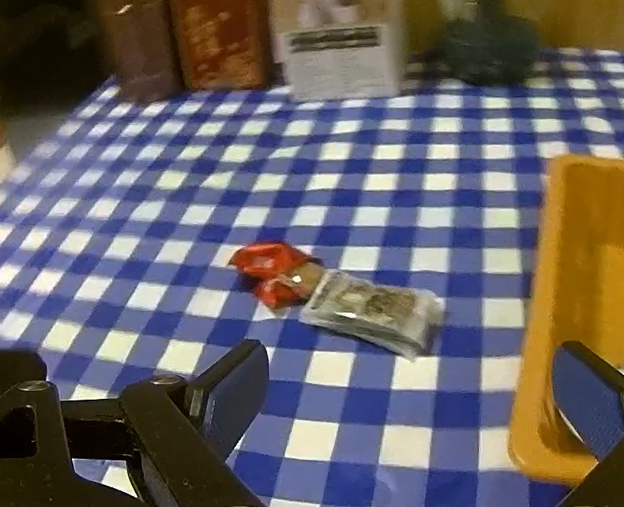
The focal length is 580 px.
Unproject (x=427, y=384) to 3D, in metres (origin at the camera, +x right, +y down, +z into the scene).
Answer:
(0.068, 0.080, 0.348)

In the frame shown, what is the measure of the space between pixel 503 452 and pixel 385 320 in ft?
0.370

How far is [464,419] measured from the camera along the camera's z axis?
0.322m

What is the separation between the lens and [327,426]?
337mm

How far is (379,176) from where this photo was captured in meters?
0.550

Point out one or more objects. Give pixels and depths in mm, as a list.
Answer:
- grey printed packet (374, 307): 379 mm

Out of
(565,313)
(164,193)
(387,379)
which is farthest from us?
(164,193)

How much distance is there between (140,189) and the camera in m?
0.594

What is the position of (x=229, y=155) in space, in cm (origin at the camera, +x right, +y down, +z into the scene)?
(-9.0, -10.4, 62.9)

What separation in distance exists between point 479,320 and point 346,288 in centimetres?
9.2

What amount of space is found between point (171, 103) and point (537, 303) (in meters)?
0.601

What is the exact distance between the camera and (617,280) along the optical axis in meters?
0.385

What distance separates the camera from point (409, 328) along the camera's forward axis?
36.7cm

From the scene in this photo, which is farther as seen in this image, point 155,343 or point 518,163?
point 518,163

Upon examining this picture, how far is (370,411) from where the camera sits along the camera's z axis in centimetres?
34.0

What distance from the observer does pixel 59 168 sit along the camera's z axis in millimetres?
660

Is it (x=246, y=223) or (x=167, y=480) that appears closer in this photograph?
(x=167, y=480)

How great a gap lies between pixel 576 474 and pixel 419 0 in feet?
2.197
